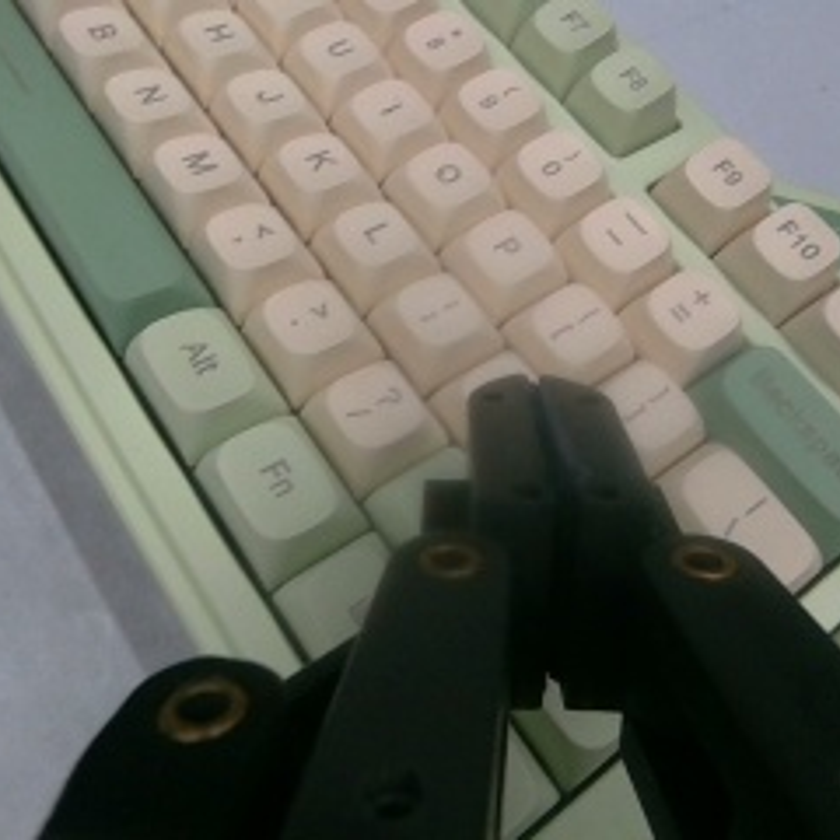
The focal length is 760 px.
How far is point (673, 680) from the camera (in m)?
0.066
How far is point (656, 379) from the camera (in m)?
0.128
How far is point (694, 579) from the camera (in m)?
0.070
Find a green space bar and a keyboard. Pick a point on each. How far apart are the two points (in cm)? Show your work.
Green space bar: at (113, 246), depth ≈ 12.5 cm
Keyboard: at (320, 211), depth ≈ 13.6 cm
Gap across the image ≈ 3.3 cm
Depth gap = 13.6 - 12.5 = 1.1 cm
Distance = √(gap across the image² + depth gap²) = √(3.3² + 1.1²) = 3.5 cm
